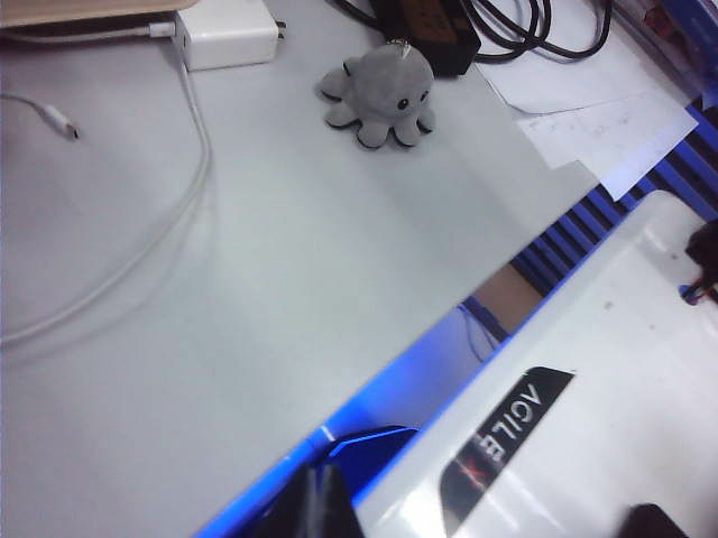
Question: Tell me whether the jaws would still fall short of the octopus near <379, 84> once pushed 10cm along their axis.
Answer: yes

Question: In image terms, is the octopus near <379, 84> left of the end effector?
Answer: no

